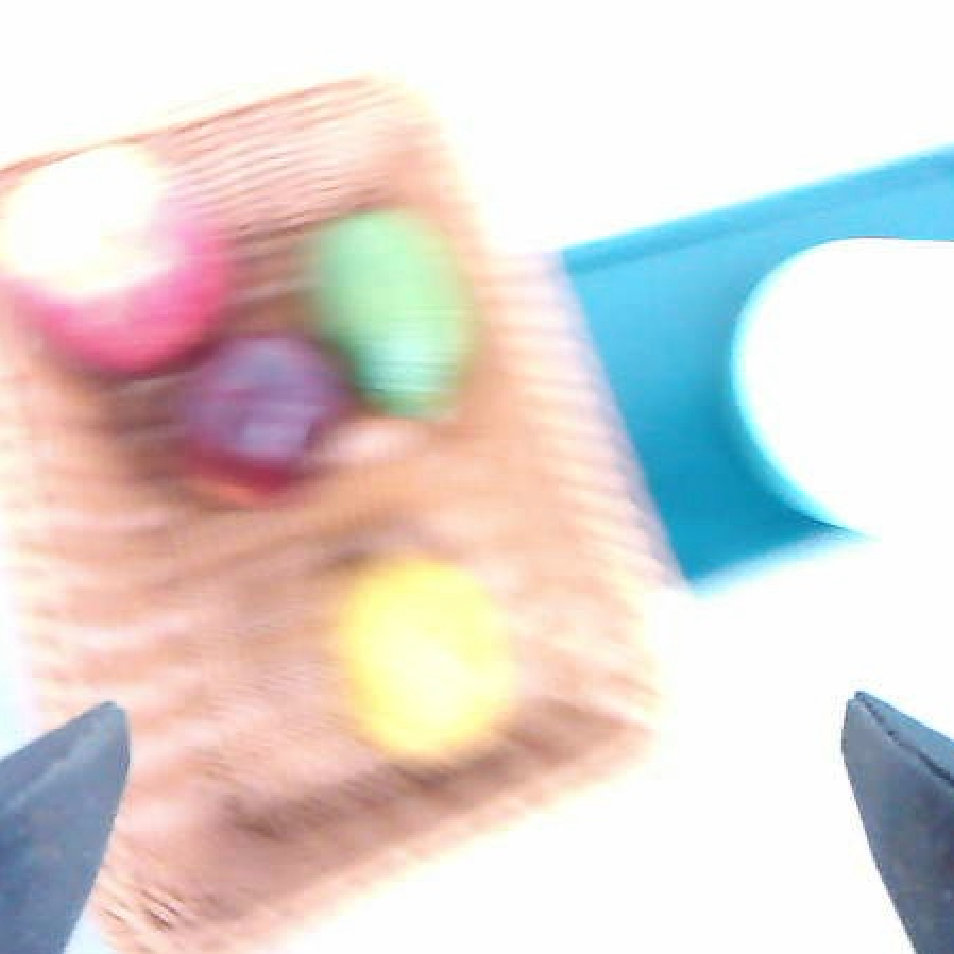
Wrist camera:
> Any idea how wide the green fruit located at (392,298) is? No need to be exact.
0.06 meters
